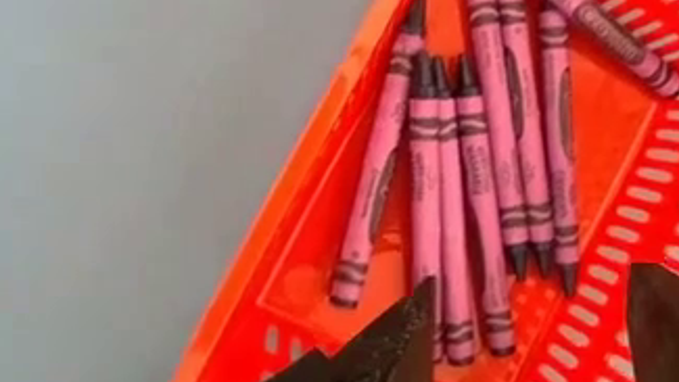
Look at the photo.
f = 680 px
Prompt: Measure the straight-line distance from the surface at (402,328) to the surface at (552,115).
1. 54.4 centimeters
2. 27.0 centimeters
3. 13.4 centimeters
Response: 3.

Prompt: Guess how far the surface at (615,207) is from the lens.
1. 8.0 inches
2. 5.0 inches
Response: 1.

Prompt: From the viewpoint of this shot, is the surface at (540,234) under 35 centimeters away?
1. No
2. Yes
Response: 2.

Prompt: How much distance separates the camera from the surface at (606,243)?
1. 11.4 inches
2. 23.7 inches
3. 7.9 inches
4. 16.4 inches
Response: 3.

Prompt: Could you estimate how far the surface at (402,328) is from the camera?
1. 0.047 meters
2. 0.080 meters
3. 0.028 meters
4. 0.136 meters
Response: 2.

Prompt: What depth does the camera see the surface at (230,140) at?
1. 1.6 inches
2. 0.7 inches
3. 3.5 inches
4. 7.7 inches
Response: 4.

